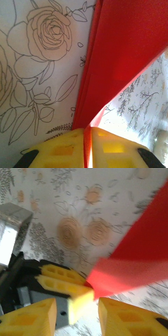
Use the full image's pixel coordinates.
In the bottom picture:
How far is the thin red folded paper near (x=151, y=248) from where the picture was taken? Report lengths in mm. 115 mm.
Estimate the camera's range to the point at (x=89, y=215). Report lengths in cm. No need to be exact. 15 cm.
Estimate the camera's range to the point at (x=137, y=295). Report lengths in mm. 133 mm.
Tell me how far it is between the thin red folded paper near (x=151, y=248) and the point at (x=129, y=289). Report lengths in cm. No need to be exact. 5 cm.
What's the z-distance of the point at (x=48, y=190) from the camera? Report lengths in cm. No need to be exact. 18 cm.
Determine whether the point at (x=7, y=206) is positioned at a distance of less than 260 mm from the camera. Yes.
